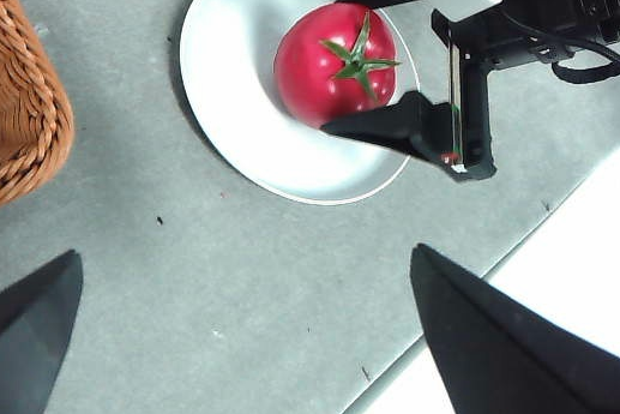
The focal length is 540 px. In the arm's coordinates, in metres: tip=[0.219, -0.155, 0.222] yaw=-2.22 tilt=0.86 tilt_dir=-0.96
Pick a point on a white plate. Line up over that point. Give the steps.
White plate: at (228, 59)
Where the gripper would land: (126, 342)
Gap right in the image ≈ 0.051 m
Gap up in the image ≈ 0.183 m
Image right, in the arm's axes = (cos(yaw), sin(yaw)) = (cos(-2.22), sin(-2.22)) = (-0.605, -0.797)
Image up, in the arm's axes = (-sin(yaw), cos(yaw)) = (0.797, -0.605)
Move = gap right × image right + gap up × image up = 0.051 × (-0.605, -0.797) + 0.183 × (0.797, -0.605) = (0.115, -0.151) m
Goal = tip + move = (0.219, -0.155) + (0.115, -0.151) = (0.334, -0.306) m
Length of the move = √(0.115² + (-0.151)²) = 0.190 m
Lined up to begin with (within 0.02 m)? 0.190 ≥ 0.02, so no
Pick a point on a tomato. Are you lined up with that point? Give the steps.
Tomato: at (336, 66)
Where the gripper would land: (126, 342)
Gap right in the image ≈ 0.104 m
Gap up in the image ≈ 0.154 m
Image right, in the arm's axes = (cos(yaw), sin(yaw)) = (cos(-2.22), sin(-2.22)) = (-0.605, -0.797)
Image up, in the arm's axes = (-sin(yaw), cos(yaw)) = (0.797, -0.605)
Move = gap right × image right + gap up × image up = 0.104 × (-0.605, -0.797) + 0.154 × (0.797, -0.605) = (0.060, -0.176) m
Goal = tip + move = (0.219, -0.155) + (0.060, -0.176) = (0.279, -0.331) m
Length of the move = √(0.060² + (-0.176)²) = 0.186 m
Lined up (within 0.02 m)? 0.186 ≥ 0.02, so no
